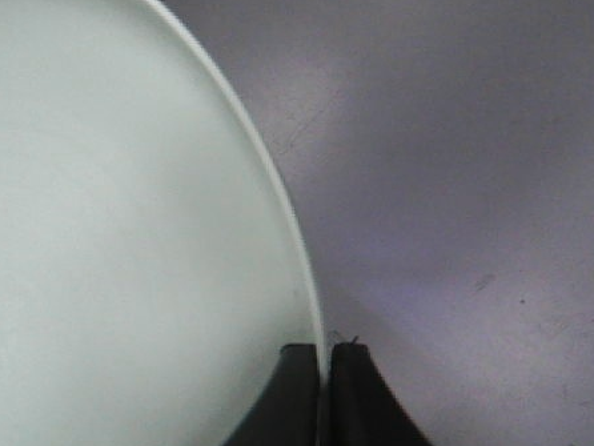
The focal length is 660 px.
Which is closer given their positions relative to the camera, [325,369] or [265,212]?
[325,369]

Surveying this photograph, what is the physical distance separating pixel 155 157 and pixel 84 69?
25mm

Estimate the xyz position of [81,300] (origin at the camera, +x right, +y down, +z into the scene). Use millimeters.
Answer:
(-51, 18, 159)

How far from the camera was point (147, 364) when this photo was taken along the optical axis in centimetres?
15.6

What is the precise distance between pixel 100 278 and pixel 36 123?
0.039 meters

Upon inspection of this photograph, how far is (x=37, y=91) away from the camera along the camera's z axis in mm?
154

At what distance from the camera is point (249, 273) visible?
0.147 metres

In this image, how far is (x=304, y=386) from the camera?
0.097 meters

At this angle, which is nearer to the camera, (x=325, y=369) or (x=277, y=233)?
(x=325, y=369)

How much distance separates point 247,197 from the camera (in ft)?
0.475

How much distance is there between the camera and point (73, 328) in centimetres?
16.0

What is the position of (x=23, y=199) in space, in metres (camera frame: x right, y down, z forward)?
(-0.065, -0.006, 0.160)

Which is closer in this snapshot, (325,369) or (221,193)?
(325,369)

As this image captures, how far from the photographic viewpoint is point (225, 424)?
15.0cm

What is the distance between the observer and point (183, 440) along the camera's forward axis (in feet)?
0.504

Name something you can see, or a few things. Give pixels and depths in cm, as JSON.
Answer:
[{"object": "plate", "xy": [75, 262], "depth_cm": 15.9}]

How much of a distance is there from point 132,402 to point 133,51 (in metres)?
0.081

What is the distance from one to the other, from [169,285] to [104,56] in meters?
0.053
